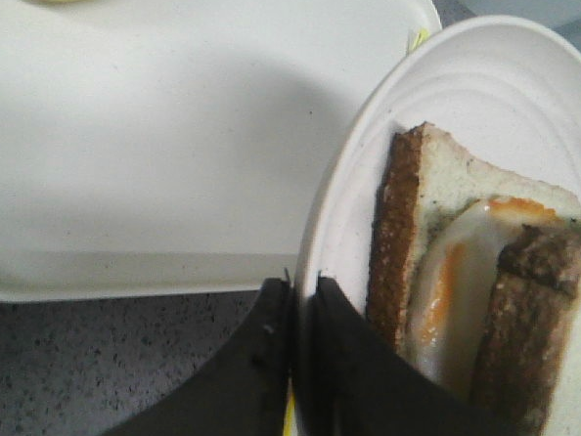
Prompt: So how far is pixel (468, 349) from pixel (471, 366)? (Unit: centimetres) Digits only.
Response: 0.5

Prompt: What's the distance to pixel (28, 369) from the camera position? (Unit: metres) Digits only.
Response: 0.190

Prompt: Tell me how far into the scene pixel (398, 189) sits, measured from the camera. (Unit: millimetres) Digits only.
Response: 153

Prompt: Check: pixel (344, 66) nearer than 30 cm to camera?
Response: no

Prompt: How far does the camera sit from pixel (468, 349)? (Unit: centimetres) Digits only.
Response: 14.1

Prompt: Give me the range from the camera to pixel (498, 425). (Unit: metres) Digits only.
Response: 0.063

